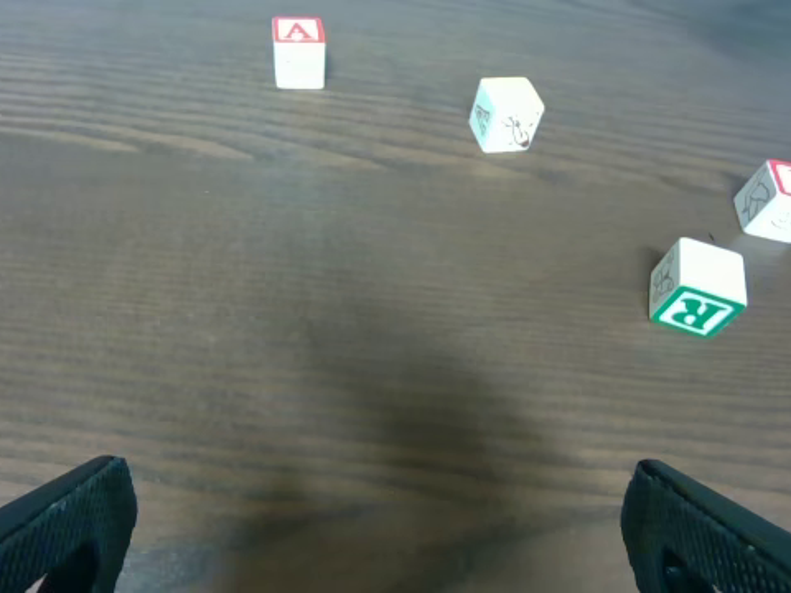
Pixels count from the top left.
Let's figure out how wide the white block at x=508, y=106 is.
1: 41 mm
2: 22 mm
1

